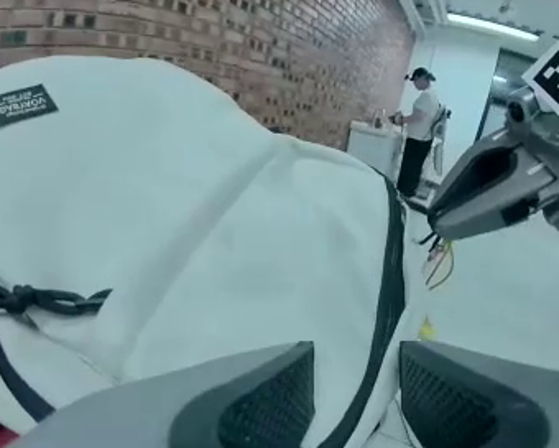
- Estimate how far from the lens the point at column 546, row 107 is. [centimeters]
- 10.3 centimeters
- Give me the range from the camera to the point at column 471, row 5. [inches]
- 75.3 inches
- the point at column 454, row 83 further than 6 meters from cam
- no
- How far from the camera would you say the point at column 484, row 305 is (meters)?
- 1.233 meters
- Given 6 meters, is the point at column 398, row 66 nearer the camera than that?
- yes
